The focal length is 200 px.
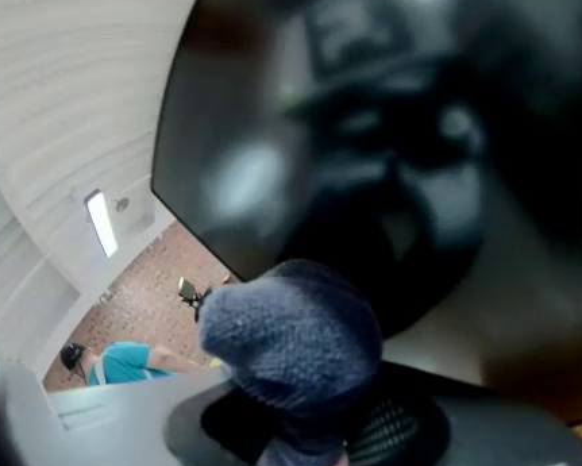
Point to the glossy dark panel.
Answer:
(482, 123)

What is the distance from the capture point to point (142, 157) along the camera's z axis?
7.498 ft

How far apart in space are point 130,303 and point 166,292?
592mm

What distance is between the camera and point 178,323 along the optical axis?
282.7 cm

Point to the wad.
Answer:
(295,339)

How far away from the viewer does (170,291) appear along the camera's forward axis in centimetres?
298.8

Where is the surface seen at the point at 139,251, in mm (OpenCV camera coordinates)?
(-2497, 250, 2971)

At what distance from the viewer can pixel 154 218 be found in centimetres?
326.1

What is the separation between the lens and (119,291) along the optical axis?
2.551 metres

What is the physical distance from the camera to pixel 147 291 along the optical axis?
280.3 centimetres

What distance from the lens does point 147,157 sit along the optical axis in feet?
7.845

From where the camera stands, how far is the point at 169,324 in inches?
108.11

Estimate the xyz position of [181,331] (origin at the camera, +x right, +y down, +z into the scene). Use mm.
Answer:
(-1752, 1499, 2789)
